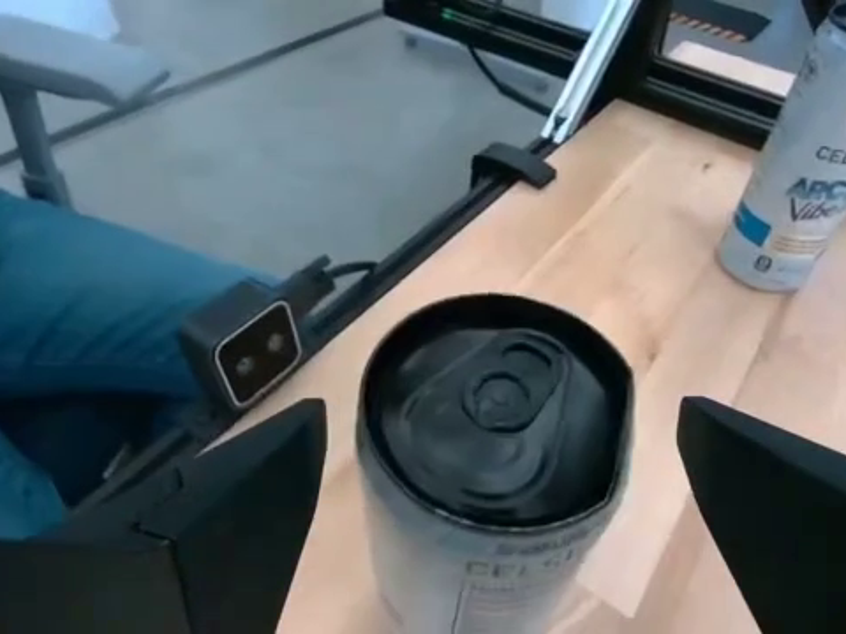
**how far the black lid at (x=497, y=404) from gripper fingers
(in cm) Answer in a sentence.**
Measured from the fingertips, the black lid at (x=497, y=404) is 0.3 centimeters away.

